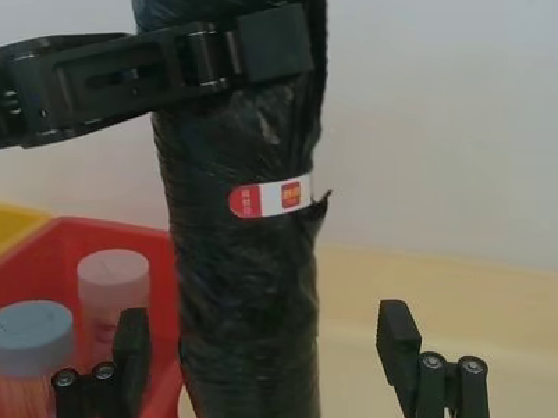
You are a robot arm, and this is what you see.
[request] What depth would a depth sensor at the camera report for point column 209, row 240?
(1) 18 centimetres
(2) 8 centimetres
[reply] 1
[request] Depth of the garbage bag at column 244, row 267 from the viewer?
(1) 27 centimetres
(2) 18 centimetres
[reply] 2
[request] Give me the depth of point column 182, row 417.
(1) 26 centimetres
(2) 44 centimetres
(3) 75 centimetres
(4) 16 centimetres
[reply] 1
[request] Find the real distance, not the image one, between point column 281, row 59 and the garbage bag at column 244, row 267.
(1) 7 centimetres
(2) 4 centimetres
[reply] 1
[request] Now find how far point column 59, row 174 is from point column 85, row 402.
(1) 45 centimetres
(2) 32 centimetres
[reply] 1
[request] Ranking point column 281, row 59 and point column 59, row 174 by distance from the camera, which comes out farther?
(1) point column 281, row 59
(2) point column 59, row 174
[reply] 2
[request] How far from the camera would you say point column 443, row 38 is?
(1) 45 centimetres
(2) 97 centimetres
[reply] 1
